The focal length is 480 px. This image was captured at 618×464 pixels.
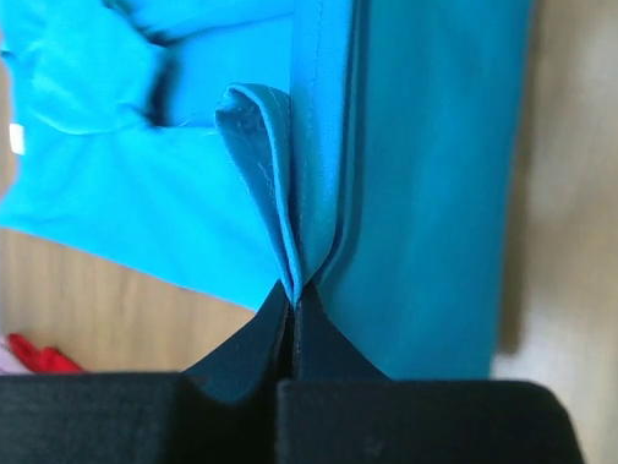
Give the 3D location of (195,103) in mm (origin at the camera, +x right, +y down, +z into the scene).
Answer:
(-74, -83, 310)

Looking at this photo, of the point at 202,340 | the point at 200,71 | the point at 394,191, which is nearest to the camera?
the point at 394,191

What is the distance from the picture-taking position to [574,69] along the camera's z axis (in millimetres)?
186

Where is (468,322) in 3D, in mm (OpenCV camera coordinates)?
(60, 34, 179)

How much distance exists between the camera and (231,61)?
290 mm

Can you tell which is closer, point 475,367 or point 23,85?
point 475,367

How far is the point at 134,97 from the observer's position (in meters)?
0.33

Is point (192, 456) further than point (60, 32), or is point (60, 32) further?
point (60, 32)

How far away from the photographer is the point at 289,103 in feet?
0.46

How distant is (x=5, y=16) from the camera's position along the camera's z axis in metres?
0.43

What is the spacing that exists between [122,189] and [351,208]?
259 mm

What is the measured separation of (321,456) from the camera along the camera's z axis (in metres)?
0.03

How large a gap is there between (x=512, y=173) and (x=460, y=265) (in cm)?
5.6

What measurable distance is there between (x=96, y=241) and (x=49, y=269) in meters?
0.10

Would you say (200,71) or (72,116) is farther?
(72,116)

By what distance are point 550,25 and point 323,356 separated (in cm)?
17.5

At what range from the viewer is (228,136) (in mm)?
136

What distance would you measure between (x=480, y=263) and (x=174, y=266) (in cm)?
22.3

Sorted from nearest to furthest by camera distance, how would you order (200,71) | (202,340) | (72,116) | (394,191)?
(394,191)
(200,71)
(202,340)
(72,116)

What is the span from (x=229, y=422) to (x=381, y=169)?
0.12 metres

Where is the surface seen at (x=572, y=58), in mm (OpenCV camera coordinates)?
(104, -69, 186)

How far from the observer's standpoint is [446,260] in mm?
172

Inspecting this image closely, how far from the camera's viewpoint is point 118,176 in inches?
14.05
